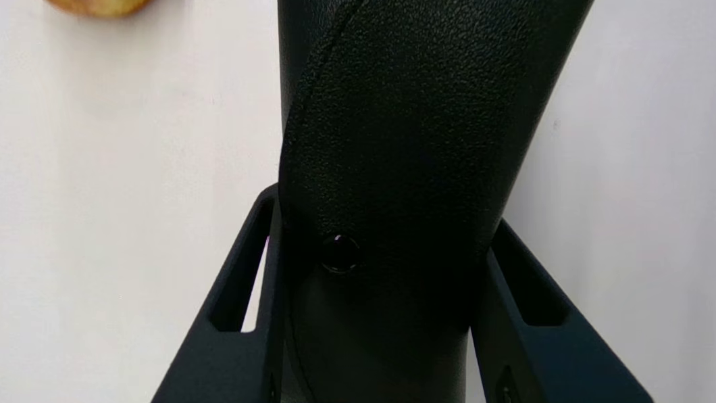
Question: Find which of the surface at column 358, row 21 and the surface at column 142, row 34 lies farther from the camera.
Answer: The surface at column 142, row 34.

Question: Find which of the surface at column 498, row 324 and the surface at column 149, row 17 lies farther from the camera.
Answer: The surface at column 149, row 17.

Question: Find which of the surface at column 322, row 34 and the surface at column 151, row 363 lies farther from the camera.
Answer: The surface at column 151, row 363.

